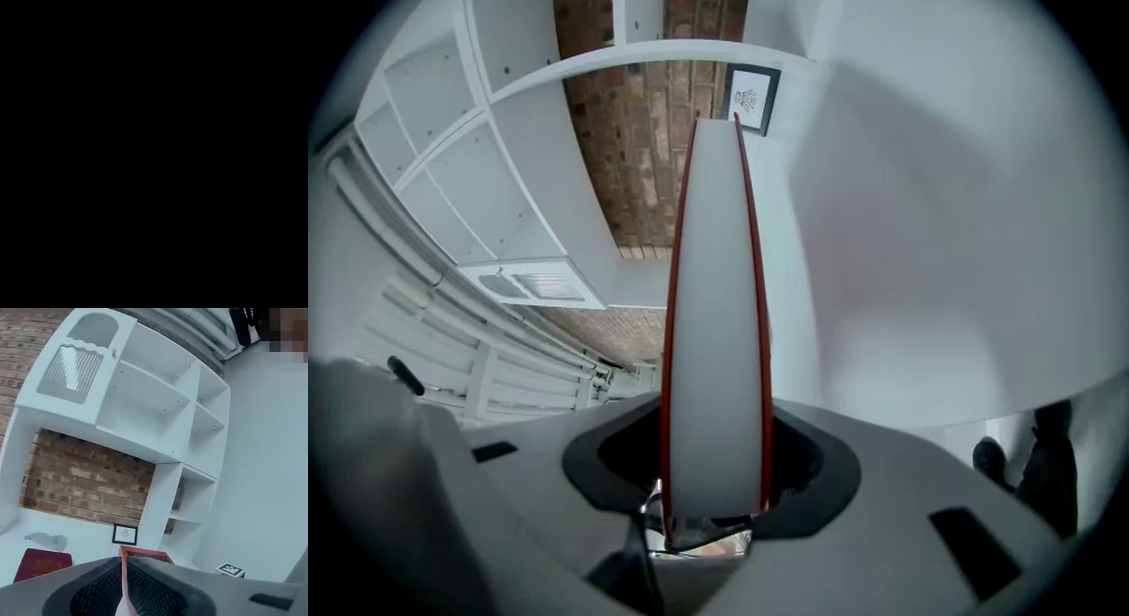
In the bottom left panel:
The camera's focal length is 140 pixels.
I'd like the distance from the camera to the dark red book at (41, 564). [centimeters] ~23.3 centimeters
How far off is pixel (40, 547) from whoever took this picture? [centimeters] ~34.3 centimeters
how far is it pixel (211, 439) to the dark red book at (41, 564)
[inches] ~40.0 inches
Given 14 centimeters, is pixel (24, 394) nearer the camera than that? No
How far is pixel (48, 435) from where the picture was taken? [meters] ~0.616 meters
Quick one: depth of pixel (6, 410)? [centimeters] ~49.7 centimeters
